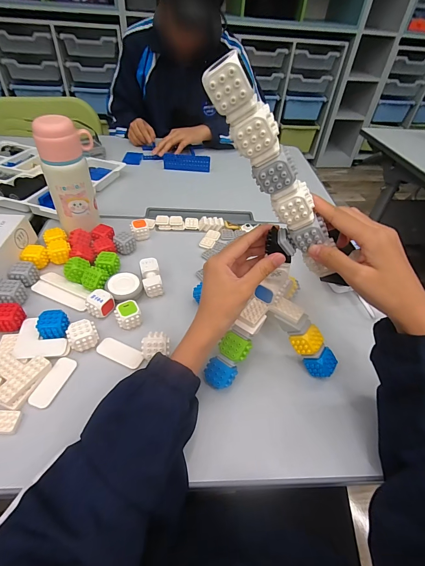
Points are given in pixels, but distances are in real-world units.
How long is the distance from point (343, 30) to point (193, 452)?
246.1 cm

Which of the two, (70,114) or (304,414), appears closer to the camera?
(304,414)

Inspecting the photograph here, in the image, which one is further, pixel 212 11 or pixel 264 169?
pixel 212 11

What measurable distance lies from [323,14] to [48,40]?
1.779m

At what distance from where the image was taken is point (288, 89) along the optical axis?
6.758 ft

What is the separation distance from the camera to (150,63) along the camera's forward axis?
38.82 inches

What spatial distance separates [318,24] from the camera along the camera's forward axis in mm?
1833

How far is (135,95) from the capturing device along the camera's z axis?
1055 millimetres

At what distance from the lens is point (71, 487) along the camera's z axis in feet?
0.861

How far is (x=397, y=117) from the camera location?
7.512 ft

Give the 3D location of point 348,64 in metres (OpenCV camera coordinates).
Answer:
(0.900, -1.444, 1.996)

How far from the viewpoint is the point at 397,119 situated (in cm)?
229.8

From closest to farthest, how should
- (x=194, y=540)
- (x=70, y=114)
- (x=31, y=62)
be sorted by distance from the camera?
(x=194, y=540)
(x=70, y=114)
(x=31, y=62)

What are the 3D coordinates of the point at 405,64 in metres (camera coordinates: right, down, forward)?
(1.313, -1.488, 2.057)

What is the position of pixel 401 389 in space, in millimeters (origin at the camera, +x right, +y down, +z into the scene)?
(186, 105, 297)

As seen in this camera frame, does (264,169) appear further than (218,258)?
No

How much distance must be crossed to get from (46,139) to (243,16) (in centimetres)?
188.1

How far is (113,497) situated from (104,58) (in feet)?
7.269

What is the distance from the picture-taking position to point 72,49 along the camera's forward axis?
175.7 cm

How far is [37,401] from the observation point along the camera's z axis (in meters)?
0.365

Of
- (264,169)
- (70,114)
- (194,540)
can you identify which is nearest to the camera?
(264,169)

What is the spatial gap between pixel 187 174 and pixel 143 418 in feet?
2.345

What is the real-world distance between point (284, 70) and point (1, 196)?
202.9 centimetres
